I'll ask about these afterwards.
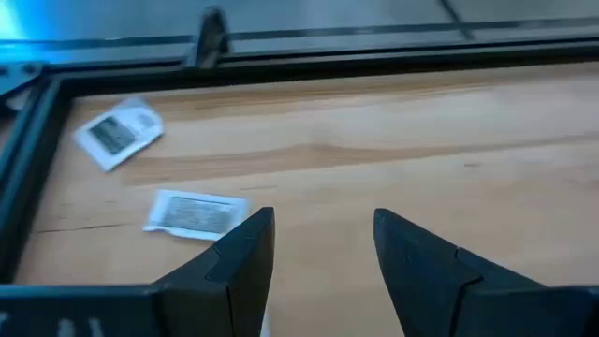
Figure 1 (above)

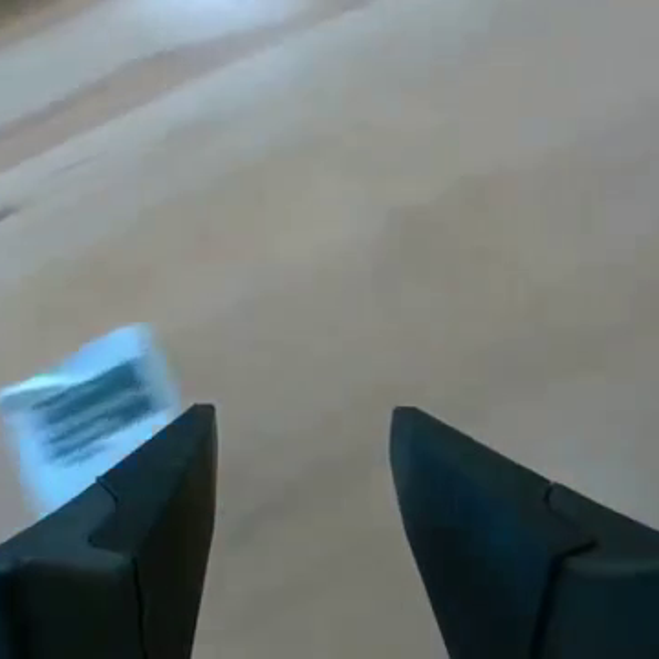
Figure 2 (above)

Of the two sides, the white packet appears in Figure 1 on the left.
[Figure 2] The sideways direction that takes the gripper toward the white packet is left.
